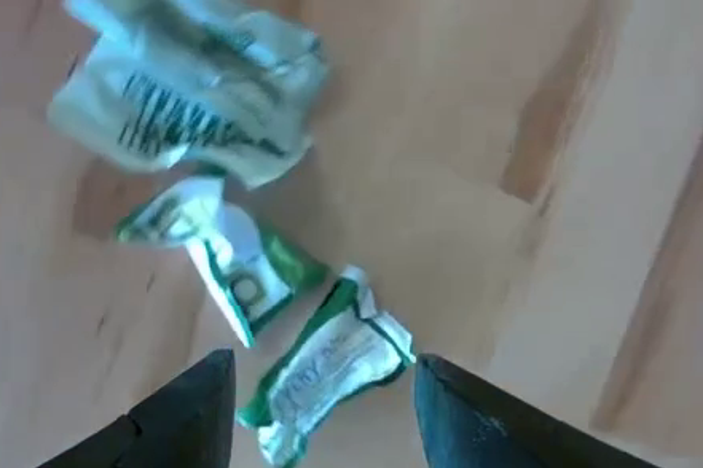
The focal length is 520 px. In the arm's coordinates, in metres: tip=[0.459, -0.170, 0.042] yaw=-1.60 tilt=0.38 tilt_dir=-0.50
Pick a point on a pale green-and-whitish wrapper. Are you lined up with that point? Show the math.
Pale green-and-whitish wrapper: pixel (348, 357)
Going straight down, the gripper lands at: (310, 365)
Gap right in the picture ≈ 0.010 m
Gap up in the picture ≈ 0.001 m
Picture right, in the arm's axes = (cos(yaw), sin(yaw)) = (cos(-1.60), sin(-1.60)) = (-0.029, -1.000)
Picture up, in the arm's axes = (-sin(yaw), cos(yaw)) = (1.000, -0.029)
Move = gap right * picture right + gap up * picture up = 0.010 * (-0.029, -1.000) + 0.001 * (1.000, -0.029) = (0.001, -0.010) m
Target = tip + move = (0.459, -0.170) + (0.001, -0.010) = (0.460, -0.180) m
Distance to move = sqrt(0.001^2 + (-0.010)^2) = 0.010 m
Lined up (within 0.02 m)? 0.010 < 0.02, so yes
